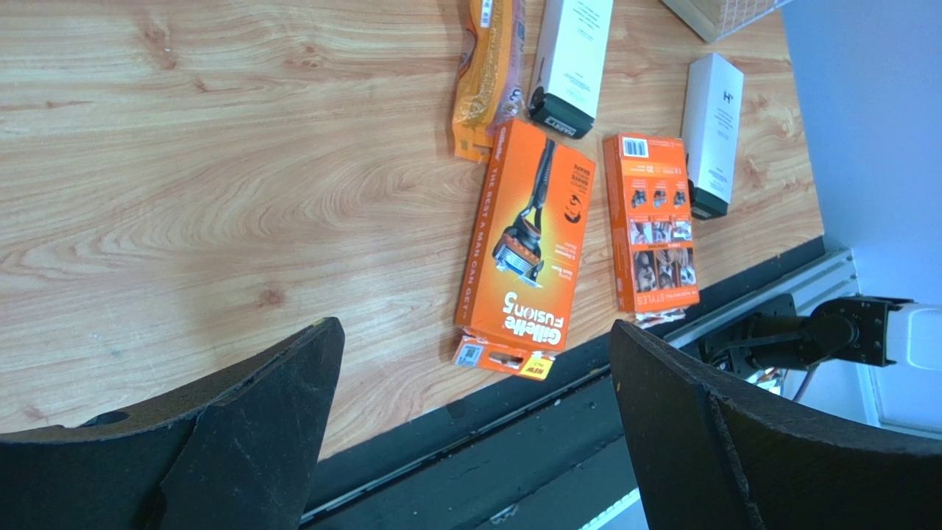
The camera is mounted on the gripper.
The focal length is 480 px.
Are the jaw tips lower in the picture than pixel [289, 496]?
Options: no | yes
no
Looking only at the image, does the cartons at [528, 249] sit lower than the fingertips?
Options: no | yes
no
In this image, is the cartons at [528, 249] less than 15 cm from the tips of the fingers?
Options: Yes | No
No
